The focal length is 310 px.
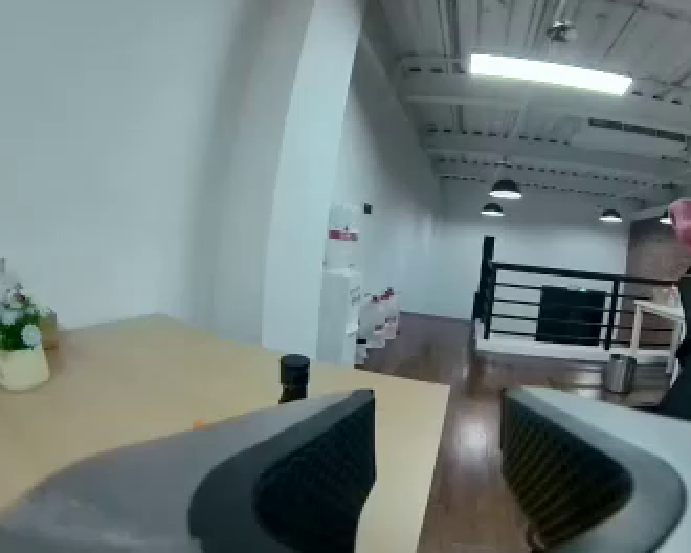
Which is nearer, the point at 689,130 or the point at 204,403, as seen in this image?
the point at 204,403

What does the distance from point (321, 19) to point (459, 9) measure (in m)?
1.408

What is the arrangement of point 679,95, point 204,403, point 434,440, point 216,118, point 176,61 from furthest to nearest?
point 679,95
point 216,118
point 176,61
point 204,403
point 434,440

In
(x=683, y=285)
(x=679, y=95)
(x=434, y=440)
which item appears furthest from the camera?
(x=679, y=95)

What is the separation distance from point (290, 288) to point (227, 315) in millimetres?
290

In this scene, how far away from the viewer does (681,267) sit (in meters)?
2.841

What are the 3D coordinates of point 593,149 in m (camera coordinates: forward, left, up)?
(2.969, -3.076, 1.555)

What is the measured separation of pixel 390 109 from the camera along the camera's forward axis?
9.467 ft

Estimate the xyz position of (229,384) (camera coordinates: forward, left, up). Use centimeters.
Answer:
(67.5, 24.7, -22.7)

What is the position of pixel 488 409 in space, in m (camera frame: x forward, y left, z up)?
(2.000, -0.945, -0.956)

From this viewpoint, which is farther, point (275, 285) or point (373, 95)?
point (373, 95)

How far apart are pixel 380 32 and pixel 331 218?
1607mm

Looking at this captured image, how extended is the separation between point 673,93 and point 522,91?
155.6 centimetres

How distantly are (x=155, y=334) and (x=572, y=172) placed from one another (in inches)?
171.59

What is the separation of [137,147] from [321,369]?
2.795 ft

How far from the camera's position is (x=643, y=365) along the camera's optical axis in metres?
2.428

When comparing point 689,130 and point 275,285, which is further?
point 689,130

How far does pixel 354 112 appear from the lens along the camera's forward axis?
2262 millimetres

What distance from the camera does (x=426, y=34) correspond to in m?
2.170

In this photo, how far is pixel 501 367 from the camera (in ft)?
8.901

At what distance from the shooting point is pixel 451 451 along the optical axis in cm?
160.1

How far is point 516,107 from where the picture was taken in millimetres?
2581

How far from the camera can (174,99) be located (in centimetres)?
95.5
